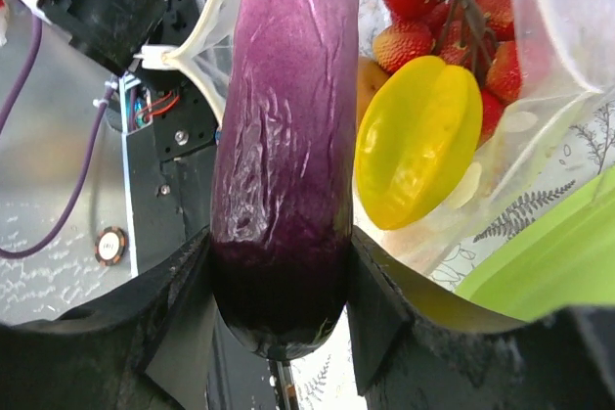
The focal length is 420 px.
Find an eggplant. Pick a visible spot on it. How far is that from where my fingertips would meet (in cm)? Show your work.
Where the fingertips would meet: pixel (281, 232), depth: about 14.9 cm
Eggplant: pixel (281, 197), depth: about 11.2 cm
Ahead = object depth - fingertip depth = 11.2 - 14.9 = -3.7 cm
Right of the fingertips: about 0.0 cm
Down from the fingertips: about -1.4 cm
Total distance = sqrt(ahead^2 + right^2 + down^2) = sqrt((-3.7)^2 + 0.0^2 + (-1.4)^2) = 4.0 cm
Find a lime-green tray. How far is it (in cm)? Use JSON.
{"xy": [603, 252], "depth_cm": 27.0}
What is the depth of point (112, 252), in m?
0.419
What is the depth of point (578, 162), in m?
0.290
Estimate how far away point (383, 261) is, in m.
0.102
